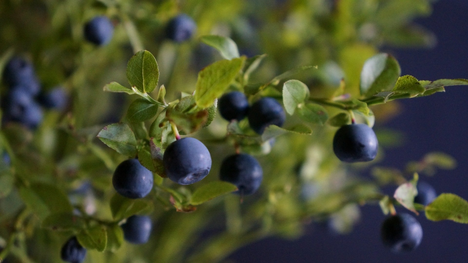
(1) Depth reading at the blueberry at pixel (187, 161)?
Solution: Its depth is about 10 cm.
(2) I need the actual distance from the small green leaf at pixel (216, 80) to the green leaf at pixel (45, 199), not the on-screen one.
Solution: Estimated: 6 cm.
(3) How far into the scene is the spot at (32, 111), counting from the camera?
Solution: Estimated at 16 cm.
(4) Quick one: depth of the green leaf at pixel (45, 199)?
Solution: 13 cm, roughly.
